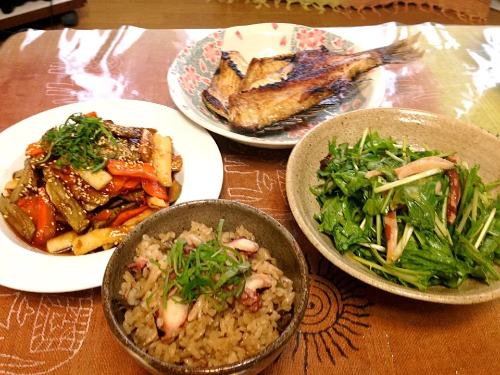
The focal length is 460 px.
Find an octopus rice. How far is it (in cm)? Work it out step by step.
Pixel: (206, 312)
Edge pixels: (123, 301), (292, 301)
Span in pixels = 292 − 123 = 169 px
True span ≈ 10.3 cm
Distance = focal length × true span ÷ span in pixels = 460 × 10.3 ÷ 169 = 28.0 cm
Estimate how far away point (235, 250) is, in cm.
29.8
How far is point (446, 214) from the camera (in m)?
0.344
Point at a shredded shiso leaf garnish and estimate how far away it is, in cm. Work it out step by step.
Pixel: (202, 272)
Edge pixels: (160, 279), (249, 267)
Span in pixels = √((249 − 160)² + (279 − 267)²) = 90 px
True span ≈ 5.6 cm
Distance = focal length × true span ÷ span in pixels = 460 × 5.6 ÷ 90 = 28.6 cm
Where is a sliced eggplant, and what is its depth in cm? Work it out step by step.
Pixel: (67, 205)
Edge pixels: (48, 179), (85, 229)
Span in pixels = √((85 − 48)² + (229 − 179)²) = 62 px
True span ≈ 5.0 cm
Distance = focal length × true span ÷ span in pixels = 460 × 5.0 ÷ 62 = 37.1 cm
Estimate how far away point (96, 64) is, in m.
0.540
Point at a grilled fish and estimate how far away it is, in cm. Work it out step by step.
Pixel: (292, 83)
Edge pixels: (204, 103), (422, 51)
Span in pixels = √((422 − 204)² + (103 − 51)²) = 224 px
True span ≈ 22.9 cm
Distance = focal length × true span ÷ span in pixels = 460 × 22.9 ÷ 224 = 47.0 cm
